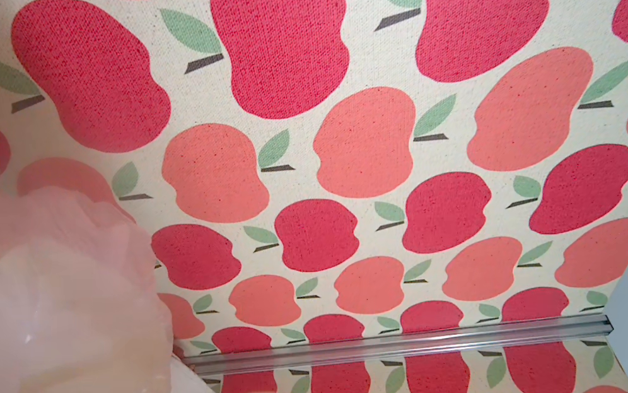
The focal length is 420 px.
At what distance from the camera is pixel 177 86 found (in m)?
0.445

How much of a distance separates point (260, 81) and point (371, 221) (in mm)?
307

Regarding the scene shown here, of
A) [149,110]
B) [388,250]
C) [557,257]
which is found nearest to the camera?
[149,110]

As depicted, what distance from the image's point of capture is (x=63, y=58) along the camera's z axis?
39.9cm

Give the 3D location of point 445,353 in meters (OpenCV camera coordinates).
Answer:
(0.272, 0.312, 0.955)

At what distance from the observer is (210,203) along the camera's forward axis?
0.596 metres

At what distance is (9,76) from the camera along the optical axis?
40.1 cm

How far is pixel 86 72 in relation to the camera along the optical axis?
16.31 inches

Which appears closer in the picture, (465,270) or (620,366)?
(465,270)

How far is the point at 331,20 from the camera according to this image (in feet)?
1.387

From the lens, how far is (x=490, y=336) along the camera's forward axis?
95.4 centimetres

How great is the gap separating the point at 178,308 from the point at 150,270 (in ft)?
1.778

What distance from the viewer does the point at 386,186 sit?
0.627m

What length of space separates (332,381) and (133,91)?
72.8 cm

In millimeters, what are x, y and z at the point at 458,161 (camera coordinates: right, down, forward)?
(193, -46, 610)

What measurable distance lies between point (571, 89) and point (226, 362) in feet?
2.660

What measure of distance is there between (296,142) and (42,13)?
0.303m

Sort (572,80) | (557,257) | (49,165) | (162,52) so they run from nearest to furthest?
1. (162,52)
2. (49,165)
3. (572,80)
4. (557,257)

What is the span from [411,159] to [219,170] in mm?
260

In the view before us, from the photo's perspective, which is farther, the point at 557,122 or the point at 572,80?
the point at 557,122

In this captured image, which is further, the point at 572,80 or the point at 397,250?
the point at 397,250

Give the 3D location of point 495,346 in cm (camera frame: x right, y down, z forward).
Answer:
(37.3, 29.4, 95.5)

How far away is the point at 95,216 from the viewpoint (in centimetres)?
25.2
